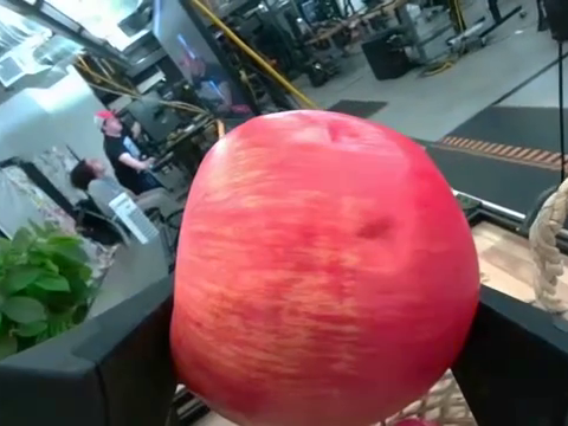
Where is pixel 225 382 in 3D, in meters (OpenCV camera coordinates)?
(-0.011, 0.032, 0.071)

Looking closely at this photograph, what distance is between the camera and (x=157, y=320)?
0.078 m

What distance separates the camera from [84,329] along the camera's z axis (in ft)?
0.224

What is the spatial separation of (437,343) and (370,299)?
1.6 centimetres

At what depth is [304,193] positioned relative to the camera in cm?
7.1

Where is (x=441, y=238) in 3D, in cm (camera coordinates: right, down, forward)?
(3.0, 0.5, 7.3)

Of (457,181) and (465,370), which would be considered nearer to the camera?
(465,370)

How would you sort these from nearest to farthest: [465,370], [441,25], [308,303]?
[308,303], [465,370], [441,25]

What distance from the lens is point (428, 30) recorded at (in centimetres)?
420.5

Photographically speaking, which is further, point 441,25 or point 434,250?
point 441,25

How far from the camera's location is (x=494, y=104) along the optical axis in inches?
114.79

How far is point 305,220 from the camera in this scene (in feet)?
0.228

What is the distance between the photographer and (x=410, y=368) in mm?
70

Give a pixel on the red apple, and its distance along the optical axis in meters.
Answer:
(324, 260), 0.068 meters

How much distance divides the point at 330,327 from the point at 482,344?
0.125 ft

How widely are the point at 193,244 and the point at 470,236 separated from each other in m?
0.057

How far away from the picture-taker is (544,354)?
6.5 centimetres
